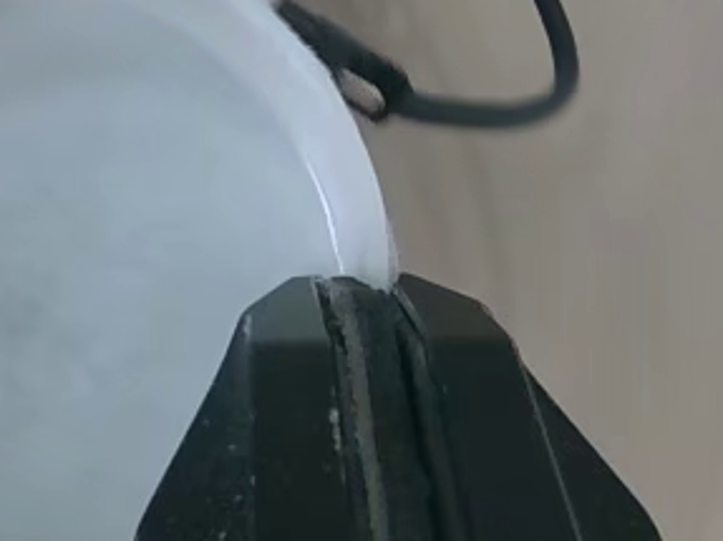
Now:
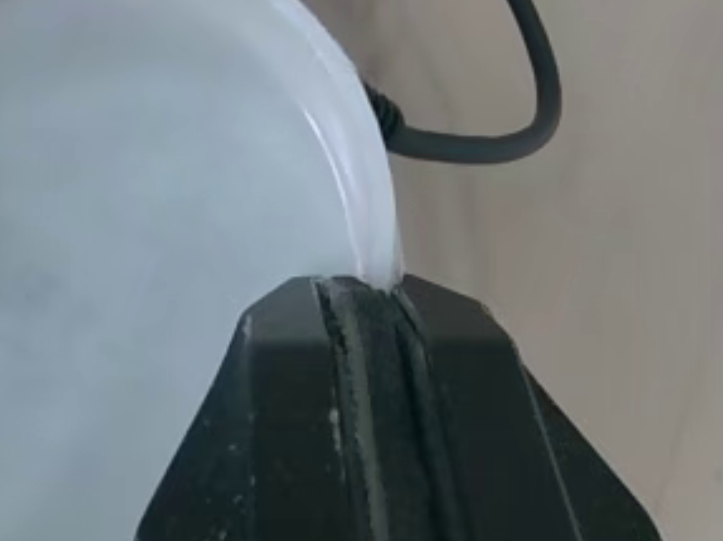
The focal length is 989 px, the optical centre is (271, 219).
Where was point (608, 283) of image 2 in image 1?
[633, 293]
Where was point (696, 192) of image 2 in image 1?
[721, 200]
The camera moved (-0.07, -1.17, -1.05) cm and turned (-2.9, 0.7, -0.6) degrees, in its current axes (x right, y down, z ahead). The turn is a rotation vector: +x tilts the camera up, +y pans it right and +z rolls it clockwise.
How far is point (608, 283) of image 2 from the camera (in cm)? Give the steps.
Same point in image 1: (633, 293)
Lens distortion: small
With the camera's turn undone = (633, 293) rotated by (2.9, -0.7, 0.6) degrees = (618, 246)
Parallax in y = 246 - 283 = -37 px
Pixels from centre = 246 - 219 = 27 px
Depth = (focal length * move down - pixels from centre * move ahead) / parallax = (989 * (-1.17) - 27 * (-1.05)) / (-37) = (-1157.13 - (-28.35)) / (-37) = -1128.78 / (-37) = 30.5 cm
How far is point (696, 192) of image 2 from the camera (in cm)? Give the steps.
Same point in image 1: (721, 200)
Lens distortion: small
With the camera's turn undone = (721, 200) rotated by (2.9, -0.7, 0.6) degrees = (708, 155)
Parallax in y = 155 - 192 = -37 px
Pixels from centre = 155 - 219 = -64 px
Depth = (focal length * move down - pixels from centre * move ahead) / parallax = (989 * (-1.17) - (-64) * (-1.05)) / (-37) = (-1157.13 - 67.2) / (-37) = -1224.33 / (-37) = 33.1 cm
